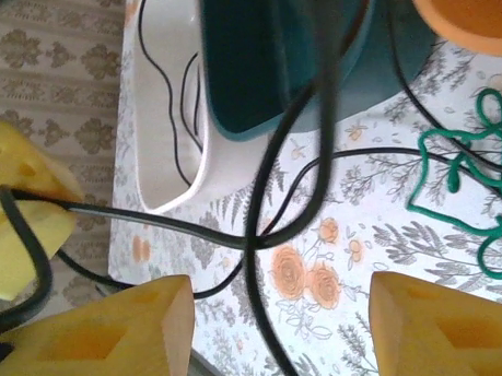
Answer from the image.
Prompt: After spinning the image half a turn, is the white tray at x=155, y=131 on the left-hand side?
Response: no

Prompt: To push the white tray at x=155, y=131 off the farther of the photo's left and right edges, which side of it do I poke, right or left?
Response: left

